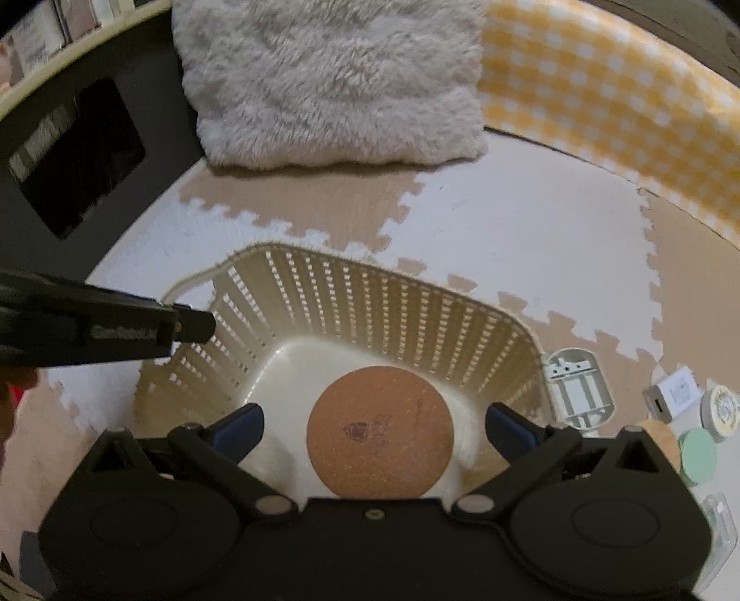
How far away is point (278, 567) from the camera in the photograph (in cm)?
4.0

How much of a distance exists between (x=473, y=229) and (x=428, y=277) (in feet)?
0.255

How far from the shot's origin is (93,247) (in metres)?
0.320

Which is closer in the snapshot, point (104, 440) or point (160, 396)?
point (104, 440)

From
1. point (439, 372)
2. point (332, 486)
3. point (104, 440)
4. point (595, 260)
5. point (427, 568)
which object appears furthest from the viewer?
point (595, 260)

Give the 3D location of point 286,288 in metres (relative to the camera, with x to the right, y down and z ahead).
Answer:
(-0.061, -0.022, 0.227)

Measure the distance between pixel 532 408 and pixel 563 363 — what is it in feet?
0.346

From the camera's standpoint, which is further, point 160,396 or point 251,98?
point 251,98

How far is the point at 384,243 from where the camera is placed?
0.318 m

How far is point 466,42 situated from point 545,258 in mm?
245

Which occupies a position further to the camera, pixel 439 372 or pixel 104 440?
pixel 439 372

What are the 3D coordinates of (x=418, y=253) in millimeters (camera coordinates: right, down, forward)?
(38, -62, 311)

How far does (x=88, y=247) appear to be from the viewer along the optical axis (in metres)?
0.314

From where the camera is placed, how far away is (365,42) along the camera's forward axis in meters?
0.249

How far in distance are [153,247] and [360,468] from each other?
34.1 cm

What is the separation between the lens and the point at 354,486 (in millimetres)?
200

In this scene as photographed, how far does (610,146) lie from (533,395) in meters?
0.415

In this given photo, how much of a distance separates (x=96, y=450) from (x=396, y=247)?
0.288 metres

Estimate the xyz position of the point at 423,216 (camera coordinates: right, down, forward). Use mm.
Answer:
(46, -106, 336)

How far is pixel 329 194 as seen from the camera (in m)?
0.361

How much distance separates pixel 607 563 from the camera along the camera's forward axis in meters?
0.034

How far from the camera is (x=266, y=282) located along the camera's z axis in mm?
218

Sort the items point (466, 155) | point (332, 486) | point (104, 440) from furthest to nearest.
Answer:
point (466, 155) → point (332, 486) → point (104, 440)
